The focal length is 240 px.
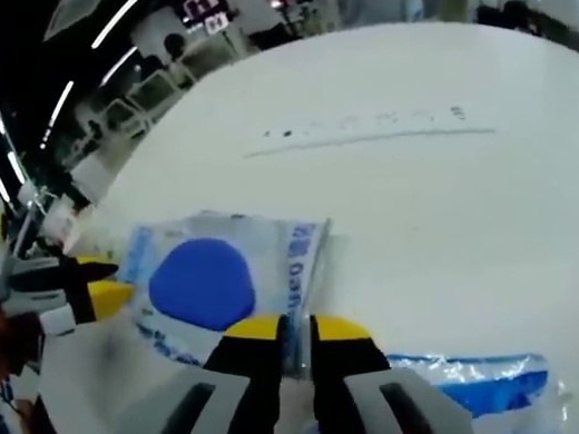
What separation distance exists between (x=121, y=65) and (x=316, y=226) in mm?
5537

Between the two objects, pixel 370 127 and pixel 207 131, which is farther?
pixel 207 131

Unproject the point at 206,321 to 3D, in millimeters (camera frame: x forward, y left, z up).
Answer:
(150, 59, -75)

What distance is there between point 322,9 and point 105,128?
3.914m

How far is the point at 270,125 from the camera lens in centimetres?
30.0

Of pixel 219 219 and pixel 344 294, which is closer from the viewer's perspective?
pixel 344 294

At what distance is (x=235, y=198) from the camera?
0.235 meters

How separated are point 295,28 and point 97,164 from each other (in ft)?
9.468

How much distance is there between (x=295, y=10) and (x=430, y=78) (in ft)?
10.819

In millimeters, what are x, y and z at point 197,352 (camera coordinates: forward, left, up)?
(141, 66, -98)

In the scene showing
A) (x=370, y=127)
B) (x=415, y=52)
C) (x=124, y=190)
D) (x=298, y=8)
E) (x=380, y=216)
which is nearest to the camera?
(x=380, y=216)

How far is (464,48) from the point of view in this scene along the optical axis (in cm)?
27.5

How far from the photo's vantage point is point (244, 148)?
0.287m

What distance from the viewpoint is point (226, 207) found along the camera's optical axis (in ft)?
0.762

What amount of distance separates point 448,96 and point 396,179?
0.529 feet

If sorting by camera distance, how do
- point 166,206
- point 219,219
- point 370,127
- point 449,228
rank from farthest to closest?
point 166,206, point 370,127, point 219,219, point 449,228

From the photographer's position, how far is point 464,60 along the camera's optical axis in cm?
24.8

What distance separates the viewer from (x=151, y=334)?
0.161 meters

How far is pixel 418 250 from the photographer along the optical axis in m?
0.137

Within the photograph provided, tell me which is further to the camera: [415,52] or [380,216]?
[415,52]

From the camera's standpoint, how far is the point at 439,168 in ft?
0.539

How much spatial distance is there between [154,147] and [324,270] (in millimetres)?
503

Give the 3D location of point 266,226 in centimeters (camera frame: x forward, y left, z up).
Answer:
(18.0, 1.7, -0.7)
